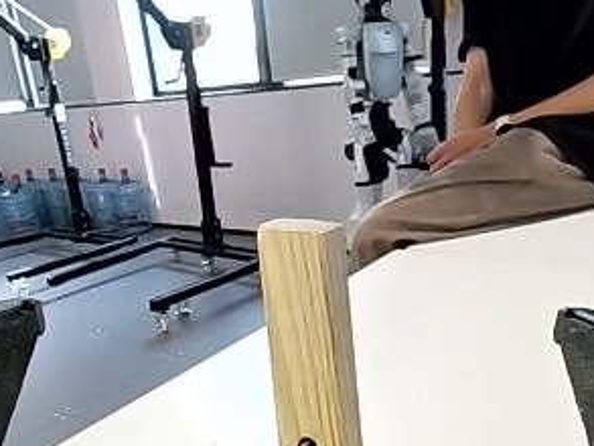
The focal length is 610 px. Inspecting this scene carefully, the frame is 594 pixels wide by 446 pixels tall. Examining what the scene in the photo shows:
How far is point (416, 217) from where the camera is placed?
3.359 ft

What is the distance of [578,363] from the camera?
0.296ft

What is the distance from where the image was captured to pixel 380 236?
1.036m

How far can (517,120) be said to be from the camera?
1.117 m

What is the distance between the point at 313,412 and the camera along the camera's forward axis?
217 millimetres

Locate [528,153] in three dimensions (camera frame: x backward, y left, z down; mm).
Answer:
(-1035, -390, -117)

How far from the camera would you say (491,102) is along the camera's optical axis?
48.57 inches

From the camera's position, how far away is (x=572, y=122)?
1.078 meters

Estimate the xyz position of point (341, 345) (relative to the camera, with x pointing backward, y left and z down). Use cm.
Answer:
(-20.7, -1.5, 4.2)

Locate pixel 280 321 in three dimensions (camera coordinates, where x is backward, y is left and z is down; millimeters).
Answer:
(-212, 6, 35)

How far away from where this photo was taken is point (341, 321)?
20.6cm

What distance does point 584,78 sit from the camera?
1075 millimetres
